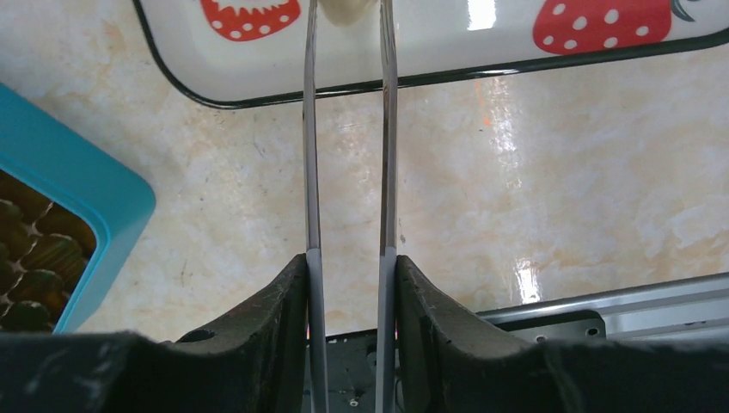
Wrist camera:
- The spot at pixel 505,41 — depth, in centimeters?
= 21.6
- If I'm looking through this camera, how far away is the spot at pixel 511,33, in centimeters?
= 21.4
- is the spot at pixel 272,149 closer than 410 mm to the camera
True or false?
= True.
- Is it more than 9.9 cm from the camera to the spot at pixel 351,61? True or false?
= True.
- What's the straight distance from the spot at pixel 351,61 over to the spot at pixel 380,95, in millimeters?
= 28
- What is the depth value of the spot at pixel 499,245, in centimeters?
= 28.3
